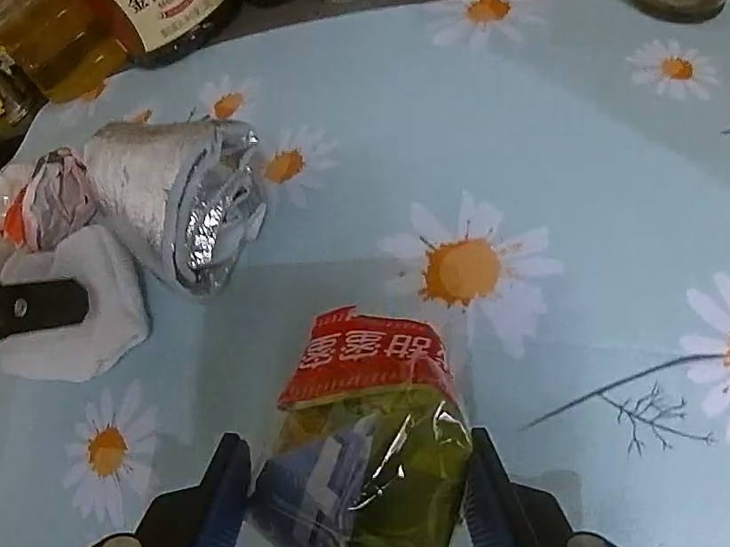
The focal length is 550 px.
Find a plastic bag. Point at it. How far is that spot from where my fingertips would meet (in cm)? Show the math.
Where the fingertips would meet: at (353, 463), depth ≈ 12.9 cm
Plastic bag: at (357, 495), depth ≈ 10.3 cm
Ahead = object depth − fingertip depth = 10.3 − 12.9 = -2.6 cm
Right of the fingertips ≈ 0.0 cm
Down from the fingertips ≈ -0.1 cm
Distance = √(ahead² + right² + down²) = √((-2.6)² + 0.0² + (-0.1)²) = 2.6 cm
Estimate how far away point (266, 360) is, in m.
0.198
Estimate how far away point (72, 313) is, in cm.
19.2
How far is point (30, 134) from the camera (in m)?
0.391
